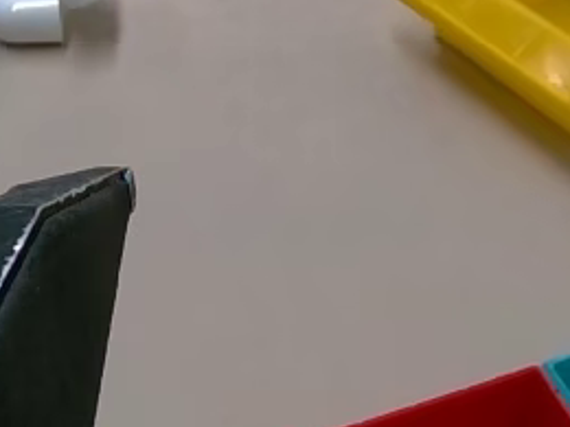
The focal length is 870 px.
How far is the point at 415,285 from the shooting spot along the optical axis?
0.278 metres

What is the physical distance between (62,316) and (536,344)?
210 mm

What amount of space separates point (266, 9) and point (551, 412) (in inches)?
9.59

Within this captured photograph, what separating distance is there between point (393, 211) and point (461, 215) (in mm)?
24

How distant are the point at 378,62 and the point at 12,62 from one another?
5.93 inches

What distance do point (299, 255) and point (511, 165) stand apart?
0.314ft

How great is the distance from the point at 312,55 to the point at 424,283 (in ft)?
0.431

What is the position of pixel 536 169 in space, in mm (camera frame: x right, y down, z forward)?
(96, -17, 323)

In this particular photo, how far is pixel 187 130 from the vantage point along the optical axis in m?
0.327

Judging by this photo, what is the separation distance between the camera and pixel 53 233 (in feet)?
0.251

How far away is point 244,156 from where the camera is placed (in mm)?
319

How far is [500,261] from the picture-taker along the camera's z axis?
0.288m

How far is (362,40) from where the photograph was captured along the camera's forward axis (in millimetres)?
378

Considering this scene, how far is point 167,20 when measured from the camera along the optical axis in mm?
381

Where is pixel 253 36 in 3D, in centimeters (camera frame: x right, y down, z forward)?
(-1.3, -7.8, 37.6)

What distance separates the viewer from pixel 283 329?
0.857ft

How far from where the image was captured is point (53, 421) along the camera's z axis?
7.6cm

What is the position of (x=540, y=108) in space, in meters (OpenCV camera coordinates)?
(0.098, -0.040, 0.322)
